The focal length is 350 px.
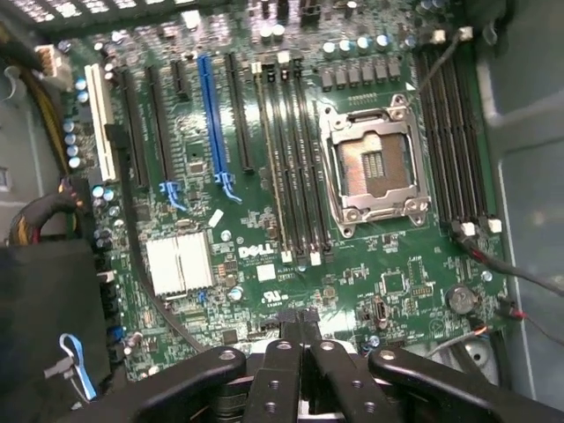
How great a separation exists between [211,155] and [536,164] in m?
0.227

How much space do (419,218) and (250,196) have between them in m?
0.133

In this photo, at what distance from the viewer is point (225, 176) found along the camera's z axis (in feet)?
0.832

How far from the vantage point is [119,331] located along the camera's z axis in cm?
26.5

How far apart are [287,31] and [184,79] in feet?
0.290

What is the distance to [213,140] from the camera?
0.259 metres

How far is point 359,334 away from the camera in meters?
0.270

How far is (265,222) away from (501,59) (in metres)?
0.209

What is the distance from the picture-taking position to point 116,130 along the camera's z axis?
24.9 centimetres

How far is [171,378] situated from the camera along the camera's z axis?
87 millimetres

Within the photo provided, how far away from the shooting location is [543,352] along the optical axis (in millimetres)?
250

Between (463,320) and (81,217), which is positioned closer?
(81,217)

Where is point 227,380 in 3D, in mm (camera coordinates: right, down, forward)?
(-14, 44, 93)

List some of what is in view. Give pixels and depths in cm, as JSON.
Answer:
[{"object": "empty processor socket", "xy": [374, 162], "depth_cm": 26.7}, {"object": "green motherboard", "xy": [263, 263], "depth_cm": 26.9}]

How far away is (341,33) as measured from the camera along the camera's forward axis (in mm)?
268

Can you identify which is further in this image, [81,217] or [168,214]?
[168,214]

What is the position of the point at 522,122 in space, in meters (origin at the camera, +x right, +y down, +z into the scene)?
(0.165, -0.064, 0.235)

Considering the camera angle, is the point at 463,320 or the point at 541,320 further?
the point at 463,320
